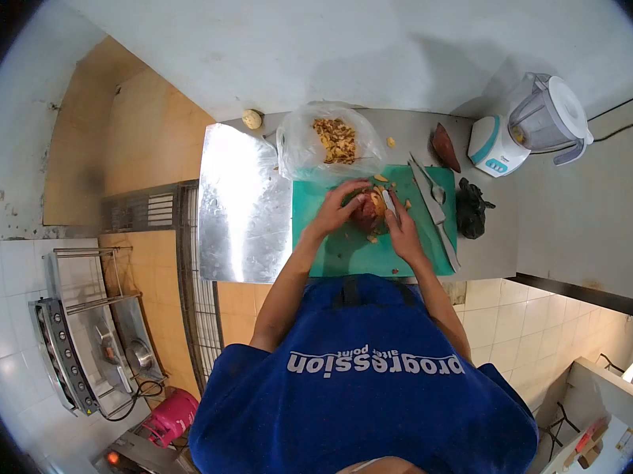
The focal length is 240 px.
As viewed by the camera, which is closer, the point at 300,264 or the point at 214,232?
the point at 300,264

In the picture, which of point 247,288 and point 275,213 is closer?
point 275,213

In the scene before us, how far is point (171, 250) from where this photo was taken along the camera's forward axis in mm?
1580

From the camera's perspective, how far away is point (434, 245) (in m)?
0.588

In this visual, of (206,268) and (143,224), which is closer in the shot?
(206,268)

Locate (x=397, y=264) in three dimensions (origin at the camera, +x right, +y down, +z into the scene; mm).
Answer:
(212, 71, 612)

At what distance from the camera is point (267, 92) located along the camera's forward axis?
0.533m

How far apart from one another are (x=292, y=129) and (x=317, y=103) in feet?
0.356

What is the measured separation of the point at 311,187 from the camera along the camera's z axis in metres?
0.640

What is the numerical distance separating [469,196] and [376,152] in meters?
0.270

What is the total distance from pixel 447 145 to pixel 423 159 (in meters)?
0.082

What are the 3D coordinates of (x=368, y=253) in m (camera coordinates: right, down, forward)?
(0.134, 0.043, 0.620)

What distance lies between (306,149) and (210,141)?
1.217 feet

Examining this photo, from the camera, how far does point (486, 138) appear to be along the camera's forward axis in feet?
1.637

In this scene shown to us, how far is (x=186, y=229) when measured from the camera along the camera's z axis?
1.558m

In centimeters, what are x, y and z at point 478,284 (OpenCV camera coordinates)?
(107.2, 31.8, 133.6)

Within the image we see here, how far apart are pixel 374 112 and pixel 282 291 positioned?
54.7 cm

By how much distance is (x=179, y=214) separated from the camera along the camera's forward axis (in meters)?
1.569

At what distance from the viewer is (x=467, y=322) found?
1.346 m

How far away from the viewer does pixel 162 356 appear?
1532 millimetres

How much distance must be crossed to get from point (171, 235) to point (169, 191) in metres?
0.338

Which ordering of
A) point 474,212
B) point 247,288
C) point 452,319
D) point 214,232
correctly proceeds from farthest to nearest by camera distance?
point 247,288 → point 214,232 → point 474,212 → point 452,319

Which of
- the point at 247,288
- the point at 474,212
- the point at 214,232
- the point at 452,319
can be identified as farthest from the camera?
the point at 247,288
